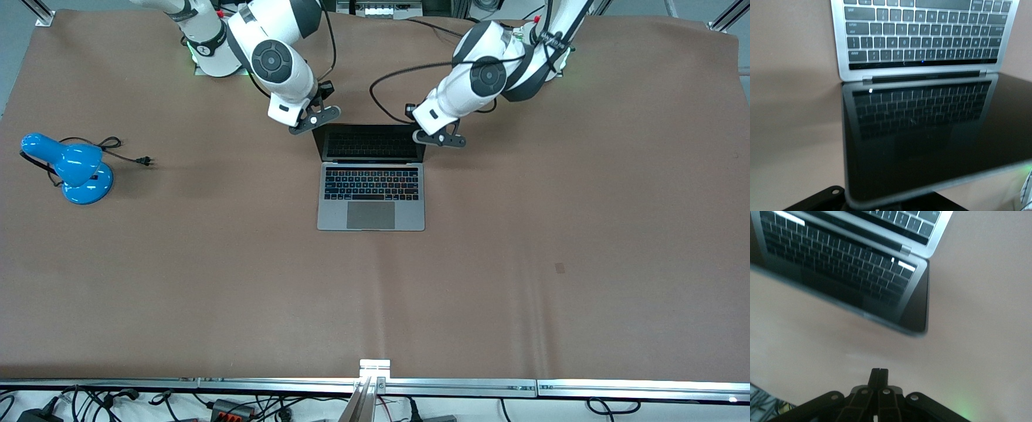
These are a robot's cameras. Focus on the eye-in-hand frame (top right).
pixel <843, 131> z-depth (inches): 5.5
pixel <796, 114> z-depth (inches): 10.5
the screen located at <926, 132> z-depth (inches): 5.5
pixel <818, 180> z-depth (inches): 12.9
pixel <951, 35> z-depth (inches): 11.0
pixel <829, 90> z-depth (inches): 10.5
